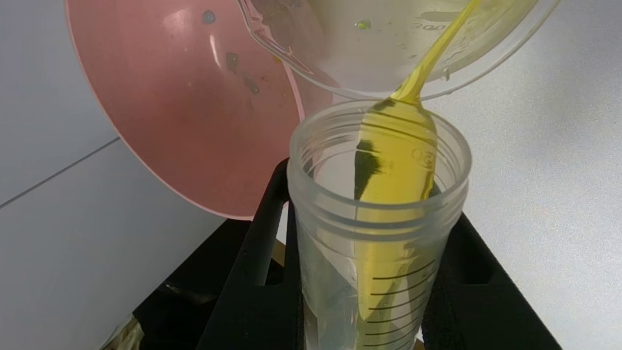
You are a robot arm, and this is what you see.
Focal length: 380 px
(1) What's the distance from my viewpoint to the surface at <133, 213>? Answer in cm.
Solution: 49.2 cm.
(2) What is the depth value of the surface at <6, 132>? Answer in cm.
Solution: 28.1 cm.
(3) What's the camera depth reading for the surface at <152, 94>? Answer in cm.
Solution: 24.7 cm.
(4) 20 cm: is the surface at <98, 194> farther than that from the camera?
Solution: Yes.
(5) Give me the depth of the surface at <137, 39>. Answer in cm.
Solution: 23.0 cm.
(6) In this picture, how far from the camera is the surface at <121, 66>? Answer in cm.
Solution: 23.1 cm.
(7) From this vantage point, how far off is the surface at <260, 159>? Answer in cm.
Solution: 24.9 cm.
